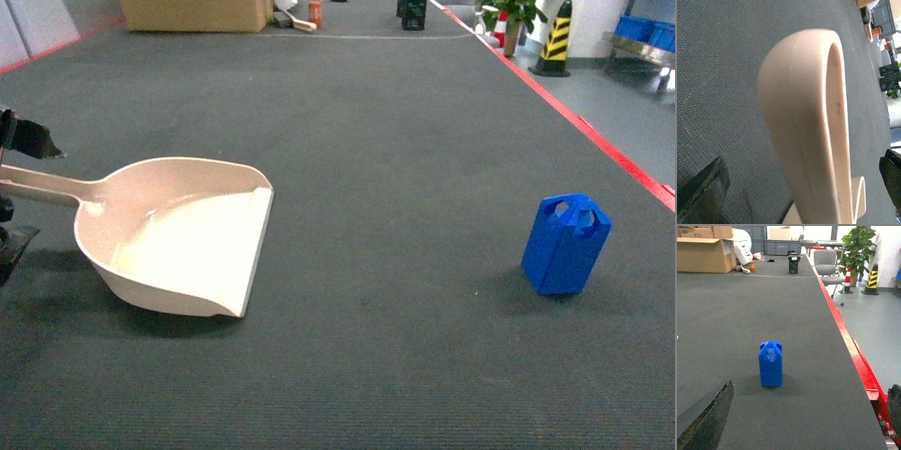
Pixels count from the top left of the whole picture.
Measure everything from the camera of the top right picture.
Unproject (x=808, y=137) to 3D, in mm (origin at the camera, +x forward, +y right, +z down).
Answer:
(61, 6, 8)

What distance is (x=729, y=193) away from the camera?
0.12 meters

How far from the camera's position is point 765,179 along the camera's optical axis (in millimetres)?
163

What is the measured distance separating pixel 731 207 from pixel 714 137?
0.165 ft

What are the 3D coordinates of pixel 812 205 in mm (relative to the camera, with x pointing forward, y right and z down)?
(75, 9, 38)

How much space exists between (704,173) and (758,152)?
0.08 meters

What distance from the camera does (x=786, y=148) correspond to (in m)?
0.07

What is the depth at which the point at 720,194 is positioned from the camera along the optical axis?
3.60 inches

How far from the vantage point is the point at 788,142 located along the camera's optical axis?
0.07 m

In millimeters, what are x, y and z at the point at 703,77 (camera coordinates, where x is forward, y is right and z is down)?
(130, -59, -24)

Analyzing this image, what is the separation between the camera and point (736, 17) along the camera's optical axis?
0.17 m

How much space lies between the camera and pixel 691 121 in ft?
0.38

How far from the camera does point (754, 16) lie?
0.19 meters

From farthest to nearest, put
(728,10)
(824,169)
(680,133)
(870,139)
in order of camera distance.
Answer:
(870,139)
(728,10)
(680,133)
(824,169)

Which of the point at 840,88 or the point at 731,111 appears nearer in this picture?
the point at 840,88

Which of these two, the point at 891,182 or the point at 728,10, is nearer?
the point at 891,182

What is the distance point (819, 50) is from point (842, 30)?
0.59m

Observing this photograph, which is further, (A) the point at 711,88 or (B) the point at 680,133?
(A) the point at 711,88

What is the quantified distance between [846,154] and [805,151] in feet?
0.16

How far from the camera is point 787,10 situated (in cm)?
26.6

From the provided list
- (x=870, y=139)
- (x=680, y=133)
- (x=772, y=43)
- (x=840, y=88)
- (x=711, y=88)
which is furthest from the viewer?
(x=870, y=139)

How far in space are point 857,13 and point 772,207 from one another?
108.1 cm
